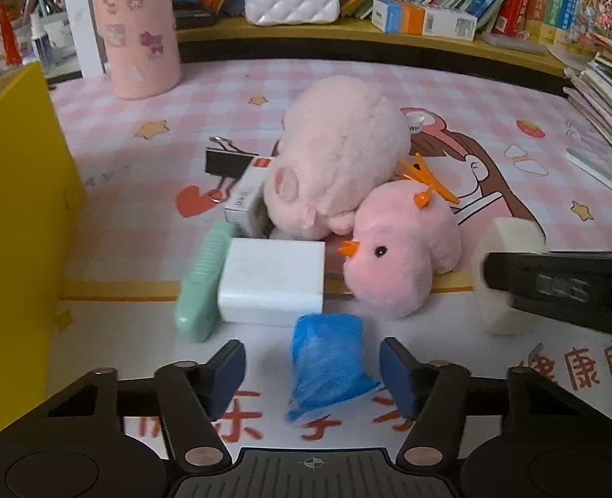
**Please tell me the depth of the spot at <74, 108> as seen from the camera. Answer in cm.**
38.1 centimeters

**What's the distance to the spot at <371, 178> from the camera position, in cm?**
20.3 centimeters

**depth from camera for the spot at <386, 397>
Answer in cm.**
17.0 centimeters

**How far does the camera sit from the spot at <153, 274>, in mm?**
216 millimeters

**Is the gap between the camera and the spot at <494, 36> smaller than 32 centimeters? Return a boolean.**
False

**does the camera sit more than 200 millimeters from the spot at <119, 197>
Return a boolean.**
True

